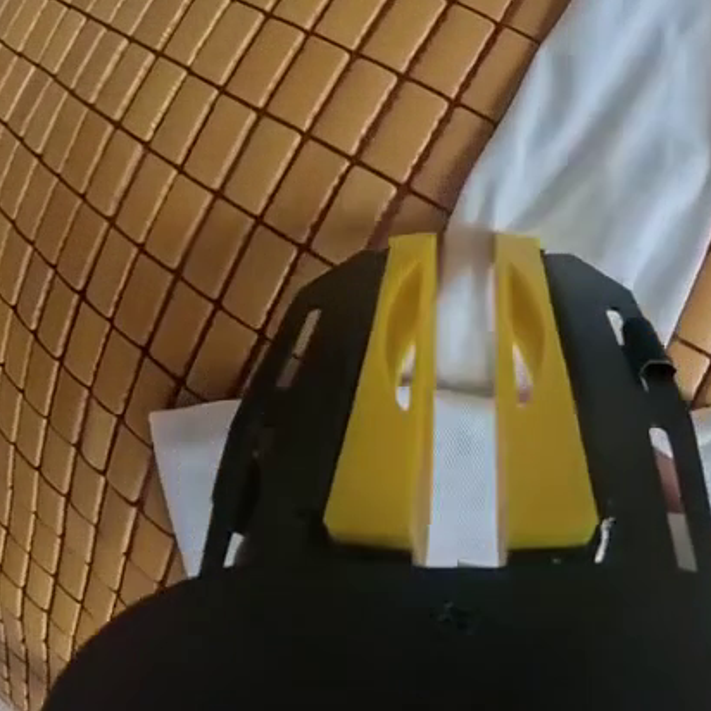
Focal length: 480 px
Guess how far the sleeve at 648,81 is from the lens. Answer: 13.3 cm
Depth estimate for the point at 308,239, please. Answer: 18.5 cm
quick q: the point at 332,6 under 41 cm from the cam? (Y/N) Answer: Y
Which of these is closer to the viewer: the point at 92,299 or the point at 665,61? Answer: the point at 665,61
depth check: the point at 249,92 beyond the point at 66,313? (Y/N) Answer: N
